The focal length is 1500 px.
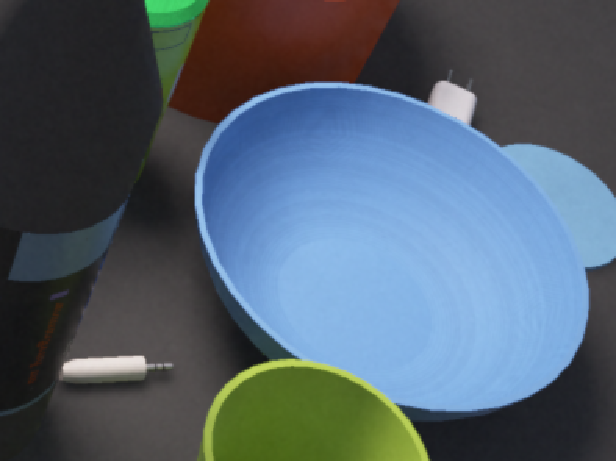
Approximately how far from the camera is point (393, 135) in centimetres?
75.9

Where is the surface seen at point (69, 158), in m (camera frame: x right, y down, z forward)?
(-0.074, -0.022, 0.467)

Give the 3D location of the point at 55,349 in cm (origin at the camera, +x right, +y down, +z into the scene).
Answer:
(-9.4, 4.4, 55.7)

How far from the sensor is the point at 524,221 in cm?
74.5

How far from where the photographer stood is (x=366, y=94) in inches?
29.41

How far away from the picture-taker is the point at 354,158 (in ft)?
2.488

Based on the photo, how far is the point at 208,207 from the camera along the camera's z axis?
0.686 meters

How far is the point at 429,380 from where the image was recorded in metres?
0.705

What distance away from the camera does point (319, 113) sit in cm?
74.3

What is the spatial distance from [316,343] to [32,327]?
0.643ft

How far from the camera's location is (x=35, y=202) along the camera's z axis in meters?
0.479

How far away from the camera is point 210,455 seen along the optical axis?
21.13 inches

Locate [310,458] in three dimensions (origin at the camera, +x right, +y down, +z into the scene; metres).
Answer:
(0.001, 0.092, 0.608)

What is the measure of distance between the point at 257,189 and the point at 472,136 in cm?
11.4
